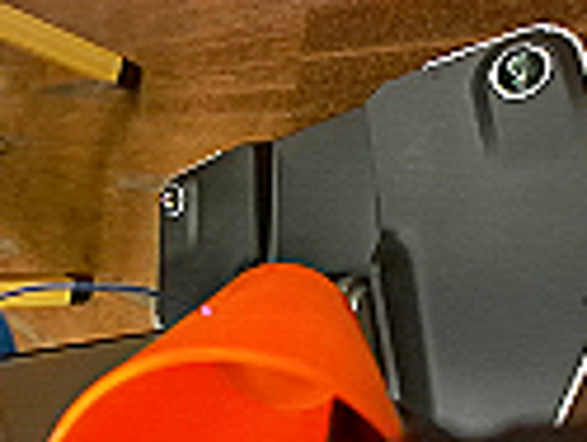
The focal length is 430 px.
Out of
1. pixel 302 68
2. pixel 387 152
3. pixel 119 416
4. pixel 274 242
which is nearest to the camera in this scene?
pixel 119 416

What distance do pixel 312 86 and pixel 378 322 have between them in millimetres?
613

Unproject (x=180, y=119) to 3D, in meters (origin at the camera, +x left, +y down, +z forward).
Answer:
(0.304, -0.274, 1.159)

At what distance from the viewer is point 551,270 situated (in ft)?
1.281

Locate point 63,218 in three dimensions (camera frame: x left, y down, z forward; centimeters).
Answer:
(79.7, -0.8, 149.4)

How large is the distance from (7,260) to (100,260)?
2.230 feet

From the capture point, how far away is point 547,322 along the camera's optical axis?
38.4 cm

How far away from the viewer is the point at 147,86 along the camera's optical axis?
1254mm

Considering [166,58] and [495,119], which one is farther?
[166,58]

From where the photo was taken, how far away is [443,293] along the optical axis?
1.434 feet

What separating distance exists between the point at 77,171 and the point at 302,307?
4.962 ft

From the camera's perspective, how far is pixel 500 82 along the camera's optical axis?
0.436 metres

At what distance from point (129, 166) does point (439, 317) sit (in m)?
1.097

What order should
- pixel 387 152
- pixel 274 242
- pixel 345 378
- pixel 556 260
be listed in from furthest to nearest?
pixel 274 242 > pixel 387 152 > pixel 556 260 > pixel 345 378

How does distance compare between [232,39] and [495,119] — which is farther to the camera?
[232,39]

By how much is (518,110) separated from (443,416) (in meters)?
0.317

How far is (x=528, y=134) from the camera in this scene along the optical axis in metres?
0.418

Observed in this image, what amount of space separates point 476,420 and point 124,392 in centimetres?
37.5

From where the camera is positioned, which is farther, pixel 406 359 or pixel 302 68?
pixel 302 68

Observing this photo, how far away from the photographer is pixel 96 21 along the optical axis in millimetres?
1438

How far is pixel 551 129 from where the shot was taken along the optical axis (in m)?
0.407

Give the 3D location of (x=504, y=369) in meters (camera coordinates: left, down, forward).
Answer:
(-0.201, 0.141, 0.399)

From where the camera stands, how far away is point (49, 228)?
154.9cm
